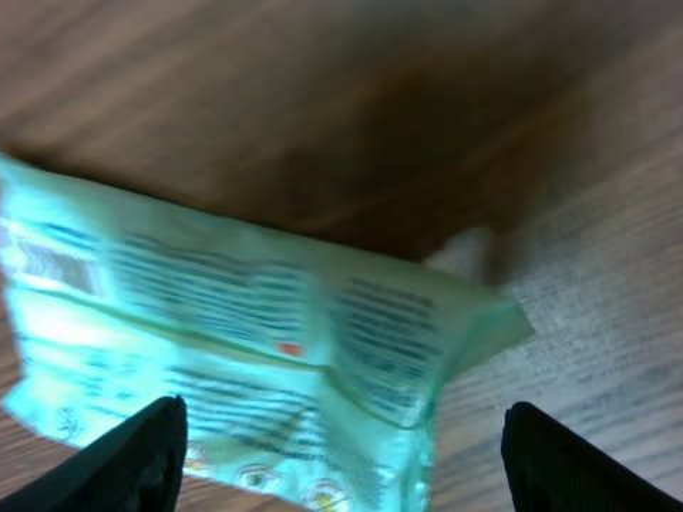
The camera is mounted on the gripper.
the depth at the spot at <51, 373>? 120 mm
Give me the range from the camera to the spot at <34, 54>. 105 mm
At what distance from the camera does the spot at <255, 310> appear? 103 mm
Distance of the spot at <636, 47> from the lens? 87 mm
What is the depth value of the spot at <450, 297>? 91 mm
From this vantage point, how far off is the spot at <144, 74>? 103 mm
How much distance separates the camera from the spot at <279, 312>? 102 mm
